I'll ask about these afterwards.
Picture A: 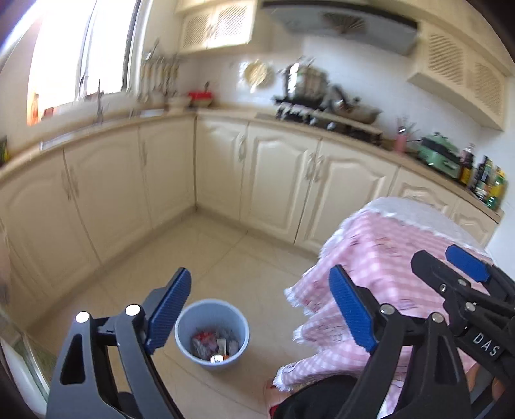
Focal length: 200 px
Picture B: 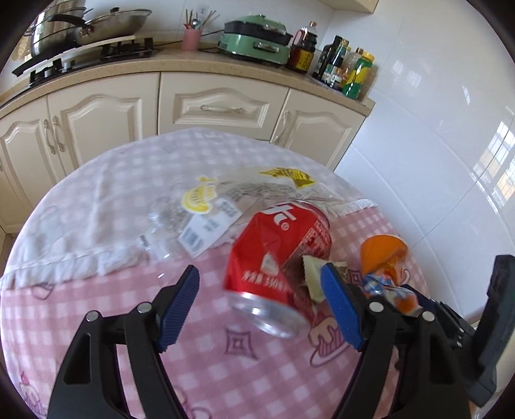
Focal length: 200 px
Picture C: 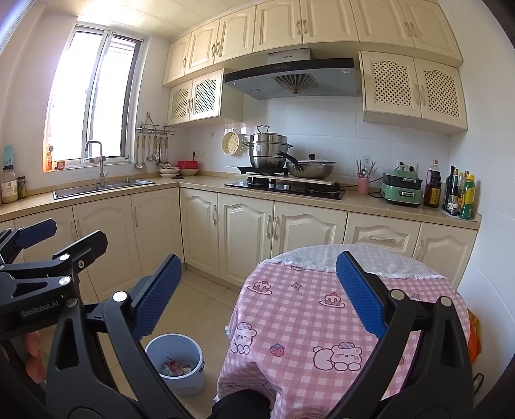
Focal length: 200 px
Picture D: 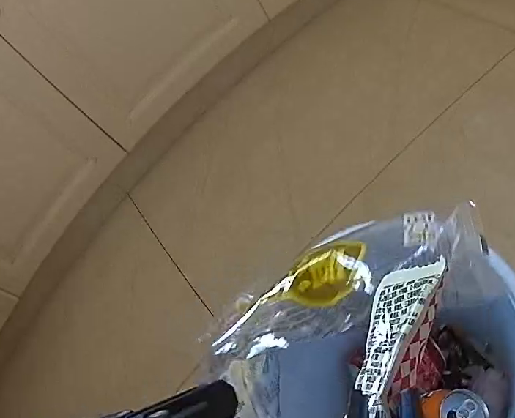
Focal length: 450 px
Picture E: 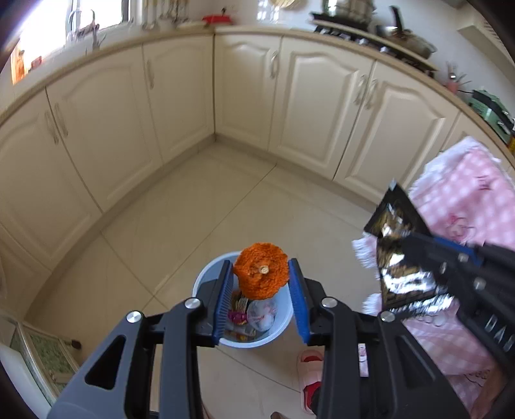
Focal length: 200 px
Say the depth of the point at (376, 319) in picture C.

2.6 inches

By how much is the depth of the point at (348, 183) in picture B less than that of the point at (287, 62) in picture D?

27.5 inches

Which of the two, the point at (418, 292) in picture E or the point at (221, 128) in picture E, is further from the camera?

The point at (221, 128) in picture E

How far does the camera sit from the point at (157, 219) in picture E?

33.9 inches

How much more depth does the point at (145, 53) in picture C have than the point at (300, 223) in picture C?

13.7 inches

